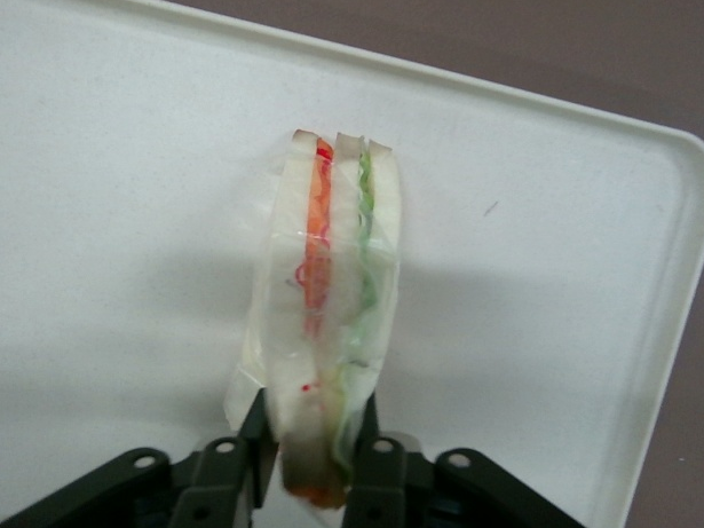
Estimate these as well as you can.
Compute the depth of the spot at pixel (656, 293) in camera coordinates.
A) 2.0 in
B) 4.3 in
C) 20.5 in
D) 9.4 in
D
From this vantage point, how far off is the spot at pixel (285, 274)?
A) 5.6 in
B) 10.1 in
A
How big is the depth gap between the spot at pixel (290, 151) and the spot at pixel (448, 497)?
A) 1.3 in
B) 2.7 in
B
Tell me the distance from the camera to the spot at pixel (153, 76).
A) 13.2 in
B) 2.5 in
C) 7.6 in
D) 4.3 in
C
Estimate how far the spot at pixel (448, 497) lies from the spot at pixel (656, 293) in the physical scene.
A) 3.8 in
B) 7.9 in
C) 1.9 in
B
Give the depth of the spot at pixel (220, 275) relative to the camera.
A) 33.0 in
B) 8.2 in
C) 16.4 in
B
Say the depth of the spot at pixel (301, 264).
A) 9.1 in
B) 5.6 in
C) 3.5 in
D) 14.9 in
B
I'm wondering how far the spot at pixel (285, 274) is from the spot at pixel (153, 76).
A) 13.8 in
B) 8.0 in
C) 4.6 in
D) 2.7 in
C
